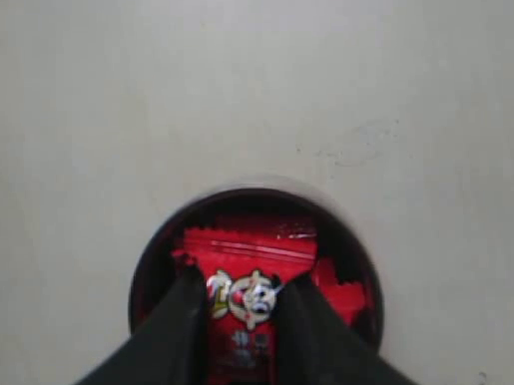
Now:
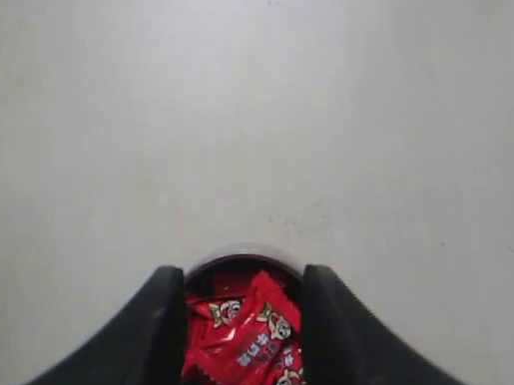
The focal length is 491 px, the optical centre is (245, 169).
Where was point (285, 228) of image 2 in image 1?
[315, 162]
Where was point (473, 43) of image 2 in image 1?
out of view
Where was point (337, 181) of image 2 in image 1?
[385, 98]
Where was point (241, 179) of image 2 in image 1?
[257, 98]
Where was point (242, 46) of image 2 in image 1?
out of view
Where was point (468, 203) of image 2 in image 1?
out of view
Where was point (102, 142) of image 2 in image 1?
[80, 54]
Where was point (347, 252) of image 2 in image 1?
[397, 192]
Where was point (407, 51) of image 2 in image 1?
out of view
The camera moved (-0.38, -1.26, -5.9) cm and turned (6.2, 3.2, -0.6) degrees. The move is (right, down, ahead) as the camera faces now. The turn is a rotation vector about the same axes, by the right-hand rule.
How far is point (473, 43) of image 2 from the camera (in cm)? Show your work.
Same point in image 1: out of view, so can't triangulate
Depth ≈ 27.7 cm
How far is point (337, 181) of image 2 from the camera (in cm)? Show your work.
Same point in image 1: (385, 98)
Lens distortion: small
With the camera's turn undone = (385, 98) rotated by (-6.2, -3.2, 0.6) degrees = (355, 154)
Disparity in y = 154 - 181 = -27 px
Pixels from centre = 154 - 169 = -15 px
Depth = (focal length · move down - pixels from centre · move ahead) / disparity = (491 · (-1.26) - (-15) · (-5.9)) / (-27) = (-618.66 - 88.5) / (-27) = -707.16 / (-27) = 26.2 cm
